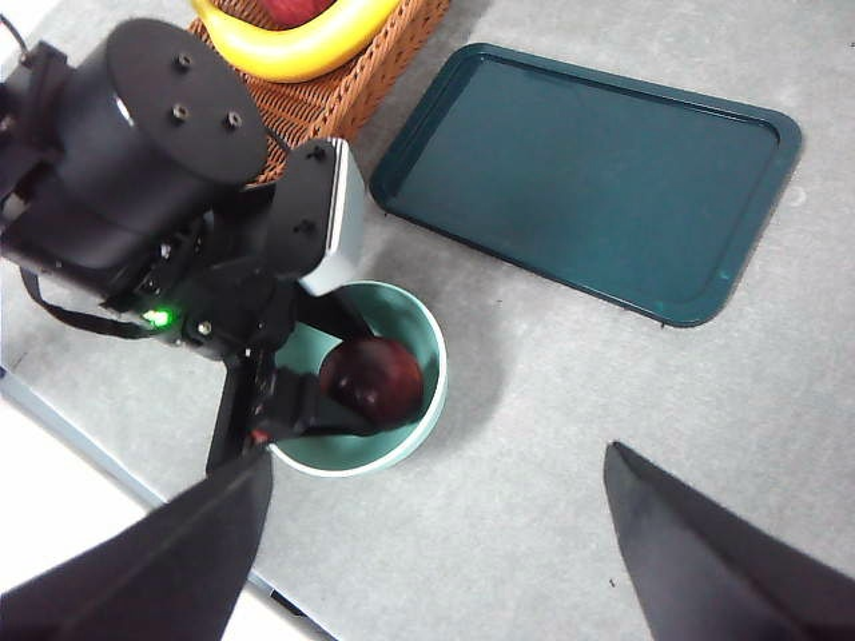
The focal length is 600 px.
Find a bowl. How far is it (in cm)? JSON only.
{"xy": [396, 314], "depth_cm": 37.0}
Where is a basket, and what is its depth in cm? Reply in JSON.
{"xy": [352, 103], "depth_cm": 43.5}
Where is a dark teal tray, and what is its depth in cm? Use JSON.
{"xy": [628, 190], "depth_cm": 40.6}
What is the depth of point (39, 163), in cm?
19.6
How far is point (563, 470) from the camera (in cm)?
35.1
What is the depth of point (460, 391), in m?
0.386
